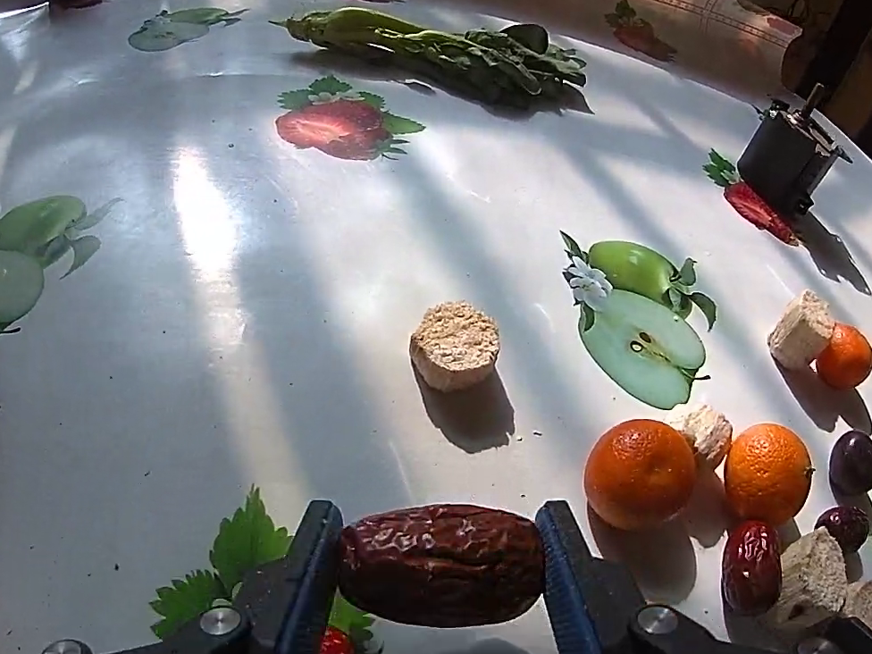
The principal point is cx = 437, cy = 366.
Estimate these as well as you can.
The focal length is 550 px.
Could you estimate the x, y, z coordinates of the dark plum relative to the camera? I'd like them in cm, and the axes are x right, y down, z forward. 17.1, 3.8, 17.6
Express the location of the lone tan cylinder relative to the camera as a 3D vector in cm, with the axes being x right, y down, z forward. 0.5, -0.8, 16.8
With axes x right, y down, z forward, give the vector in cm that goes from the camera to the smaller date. 9.6, 6.0, 14.1
